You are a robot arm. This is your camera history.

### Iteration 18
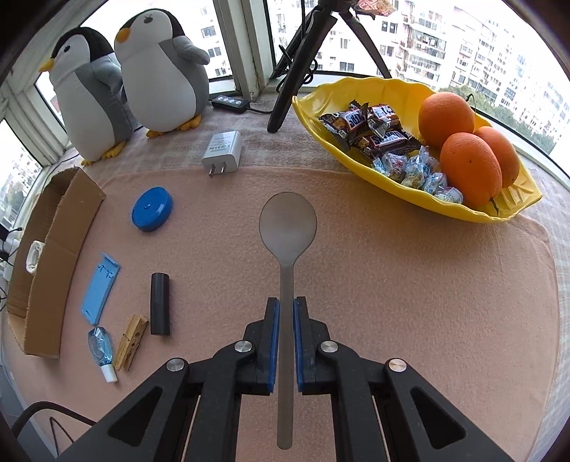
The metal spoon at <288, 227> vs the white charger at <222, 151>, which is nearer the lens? metal spoon
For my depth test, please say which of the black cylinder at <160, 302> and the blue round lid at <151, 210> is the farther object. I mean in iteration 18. blue round lid
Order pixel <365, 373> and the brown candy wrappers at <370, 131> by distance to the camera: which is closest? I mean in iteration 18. pixel <365, 373>

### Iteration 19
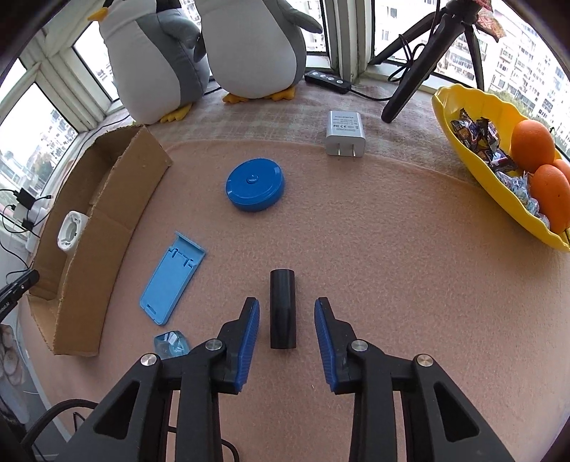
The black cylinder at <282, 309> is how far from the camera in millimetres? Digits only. 132
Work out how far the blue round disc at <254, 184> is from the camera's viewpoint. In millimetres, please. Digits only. 172
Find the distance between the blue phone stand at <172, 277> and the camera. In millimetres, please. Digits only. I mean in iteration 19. 165
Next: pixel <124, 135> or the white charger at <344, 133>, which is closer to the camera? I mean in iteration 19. white charger at <344, 133>
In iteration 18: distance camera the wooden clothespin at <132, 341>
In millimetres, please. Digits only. 141
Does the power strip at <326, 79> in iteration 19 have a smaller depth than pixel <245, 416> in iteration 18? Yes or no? No
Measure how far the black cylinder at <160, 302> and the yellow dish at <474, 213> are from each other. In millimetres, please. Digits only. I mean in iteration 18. 245
